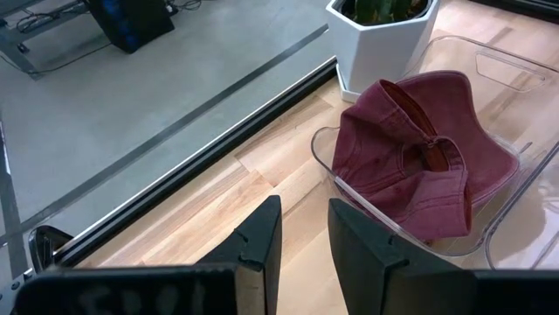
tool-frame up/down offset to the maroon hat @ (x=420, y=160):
Down 4.7 cm
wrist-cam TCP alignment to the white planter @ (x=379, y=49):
Right 11.1 cm, up 6.5 cm
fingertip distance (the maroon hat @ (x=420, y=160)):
23.4 cm
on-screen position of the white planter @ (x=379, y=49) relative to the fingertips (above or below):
Above
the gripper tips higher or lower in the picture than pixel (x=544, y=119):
Lower
